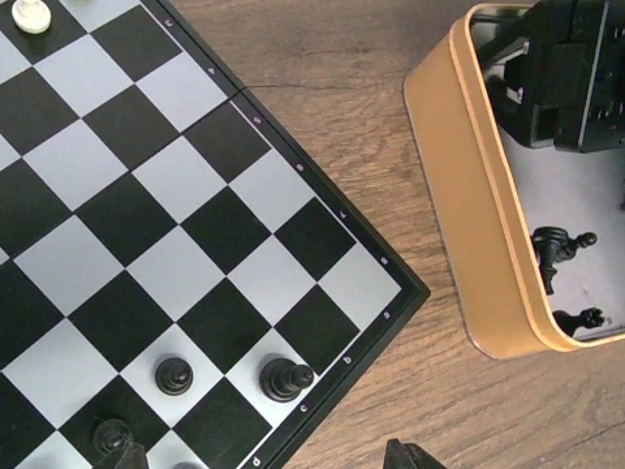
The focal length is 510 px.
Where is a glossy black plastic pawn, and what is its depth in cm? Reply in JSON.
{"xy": [173, 375], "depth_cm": 20.3}
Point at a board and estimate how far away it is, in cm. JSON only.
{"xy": [100, 213], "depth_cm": 22.2}
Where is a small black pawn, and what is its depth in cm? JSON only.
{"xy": [283, 379], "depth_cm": 21.1}
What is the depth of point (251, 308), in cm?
23.3
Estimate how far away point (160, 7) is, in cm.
25.4
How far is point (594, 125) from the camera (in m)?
0.22
